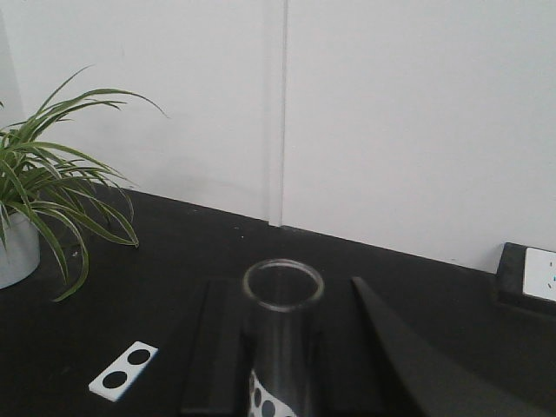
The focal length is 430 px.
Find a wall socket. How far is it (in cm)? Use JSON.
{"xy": [539, 273], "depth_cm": 69.1}
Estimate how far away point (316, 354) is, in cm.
8.4
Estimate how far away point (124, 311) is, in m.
0.66
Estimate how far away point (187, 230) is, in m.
0.89
